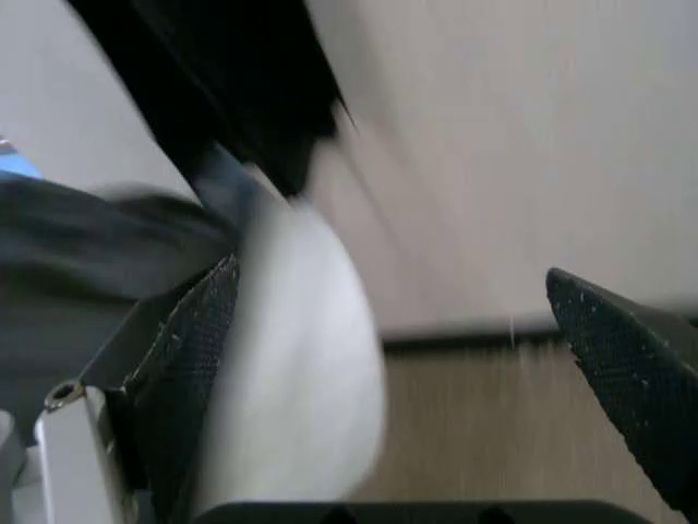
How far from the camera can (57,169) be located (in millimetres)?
669

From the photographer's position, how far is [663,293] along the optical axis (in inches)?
20.70

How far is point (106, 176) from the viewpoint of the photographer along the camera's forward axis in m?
0.65

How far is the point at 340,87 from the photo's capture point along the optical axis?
44.0 centimetres

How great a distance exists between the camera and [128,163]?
614 mm

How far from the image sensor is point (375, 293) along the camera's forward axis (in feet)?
2.30
